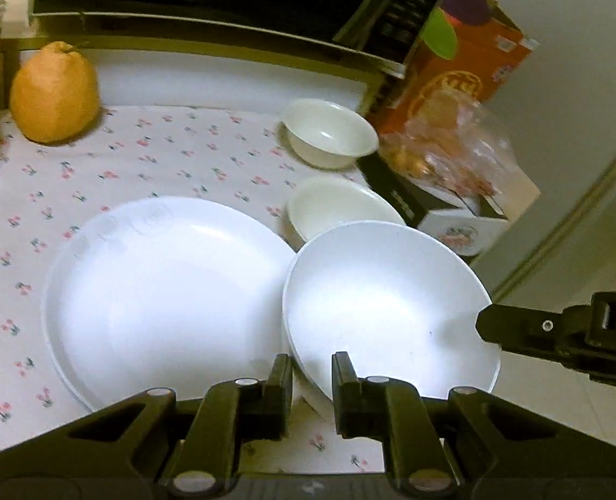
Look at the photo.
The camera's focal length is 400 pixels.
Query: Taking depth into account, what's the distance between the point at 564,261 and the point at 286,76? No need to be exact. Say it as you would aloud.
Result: Sixty-five centimetres
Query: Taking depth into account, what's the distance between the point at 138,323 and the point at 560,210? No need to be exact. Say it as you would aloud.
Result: Seventy-four centimetres
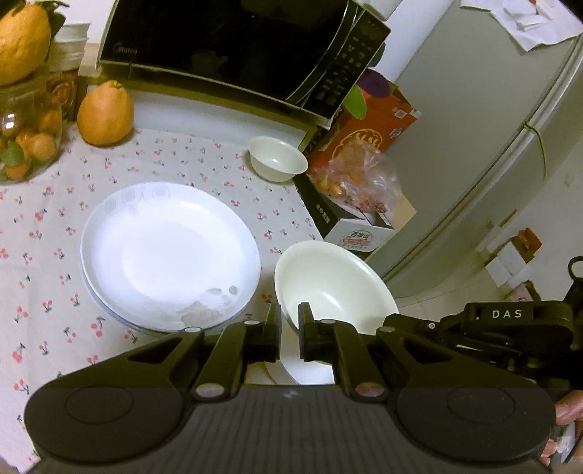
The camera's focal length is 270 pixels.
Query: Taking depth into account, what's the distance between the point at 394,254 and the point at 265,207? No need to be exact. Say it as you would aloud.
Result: Fifty-six centimetres
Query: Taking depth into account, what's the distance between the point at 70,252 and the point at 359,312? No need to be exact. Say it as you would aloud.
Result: Twenty-eight centimetres
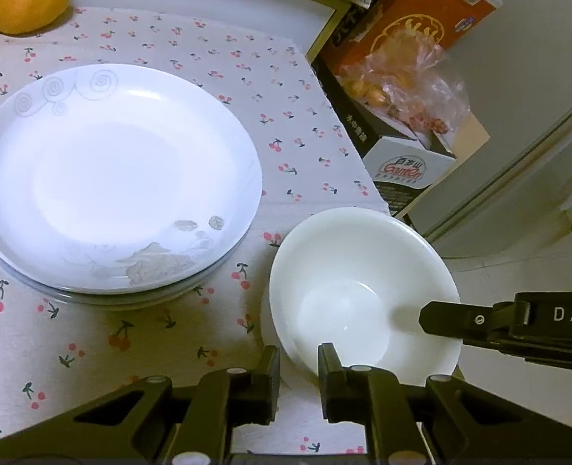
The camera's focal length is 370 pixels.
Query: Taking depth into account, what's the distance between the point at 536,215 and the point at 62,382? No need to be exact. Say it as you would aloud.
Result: One hundred nine centimetres
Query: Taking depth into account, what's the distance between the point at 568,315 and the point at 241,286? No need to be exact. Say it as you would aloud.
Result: Eighteen centimetres
